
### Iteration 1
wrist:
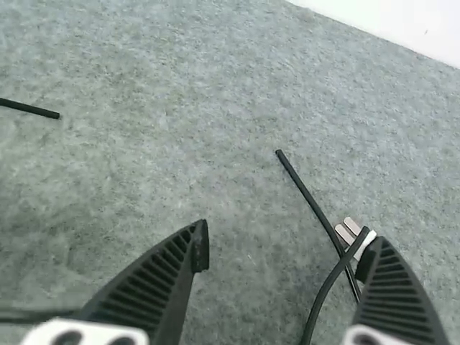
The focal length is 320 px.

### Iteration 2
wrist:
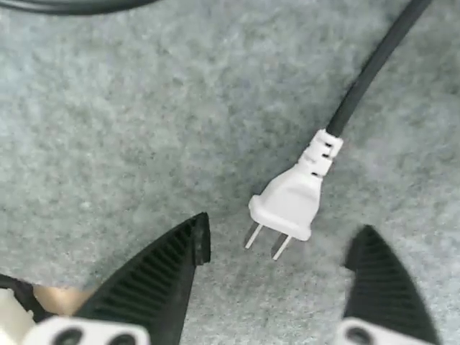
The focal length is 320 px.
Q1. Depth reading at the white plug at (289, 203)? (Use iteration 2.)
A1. Approx. 12.2 cm


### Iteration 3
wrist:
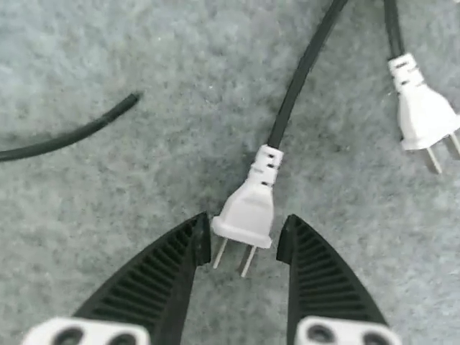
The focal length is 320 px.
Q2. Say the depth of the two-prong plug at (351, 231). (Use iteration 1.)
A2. Approx. 22.8 cm


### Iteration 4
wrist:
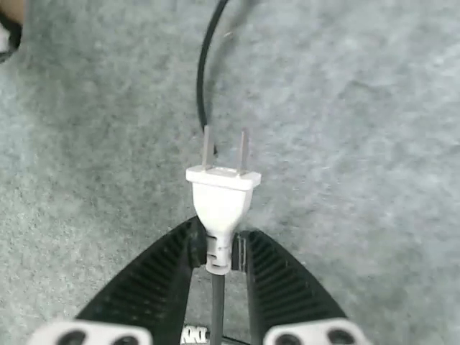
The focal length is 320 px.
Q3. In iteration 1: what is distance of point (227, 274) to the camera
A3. Approx. 18.5 cm

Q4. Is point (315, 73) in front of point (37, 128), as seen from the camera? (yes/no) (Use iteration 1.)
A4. No

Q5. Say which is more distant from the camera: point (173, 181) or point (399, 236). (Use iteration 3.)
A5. Point (399, 236)

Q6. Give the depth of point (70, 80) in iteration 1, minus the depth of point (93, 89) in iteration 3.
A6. 9.3 cm

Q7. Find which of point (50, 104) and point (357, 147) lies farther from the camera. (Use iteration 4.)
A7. Point (50, 104)

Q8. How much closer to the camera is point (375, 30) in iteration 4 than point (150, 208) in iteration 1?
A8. 5.1 cm

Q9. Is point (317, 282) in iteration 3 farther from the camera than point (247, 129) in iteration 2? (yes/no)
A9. No

